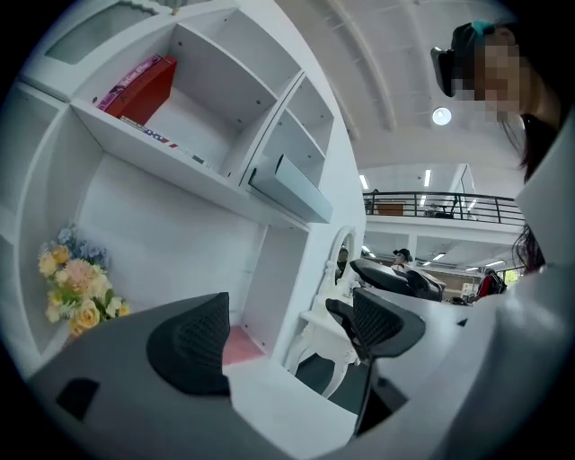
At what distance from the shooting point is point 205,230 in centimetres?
46.3

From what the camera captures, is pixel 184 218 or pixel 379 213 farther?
pixel 379 213

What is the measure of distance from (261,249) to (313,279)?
0.594 metres

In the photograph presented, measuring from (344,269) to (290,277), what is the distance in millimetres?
1296

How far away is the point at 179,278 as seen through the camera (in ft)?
1.295

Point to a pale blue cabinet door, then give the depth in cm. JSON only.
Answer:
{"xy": [289, 190], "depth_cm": 29.1}

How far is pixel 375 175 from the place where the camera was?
495.3 cm

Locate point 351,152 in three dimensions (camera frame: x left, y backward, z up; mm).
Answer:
(-814, -1553, 990)

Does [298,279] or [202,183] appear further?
[298,279]

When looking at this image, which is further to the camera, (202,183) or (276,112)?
(276,112)

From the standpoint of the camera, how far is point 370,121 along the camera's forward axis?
3.911 metres

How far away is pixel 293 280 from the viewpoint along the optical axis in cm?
47.3

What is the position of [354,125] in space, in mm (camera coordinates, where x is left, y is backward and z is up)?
(-2532, -4258, 4005)

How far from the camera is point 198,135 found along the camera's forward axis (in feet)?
1.273

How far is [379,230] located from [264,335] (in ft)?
13.725

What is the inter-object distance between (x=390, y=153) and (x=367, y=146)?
963 millimetres

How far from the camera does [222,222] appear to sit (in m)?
0.510

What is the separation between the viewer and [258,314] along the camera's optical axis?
51.9cm
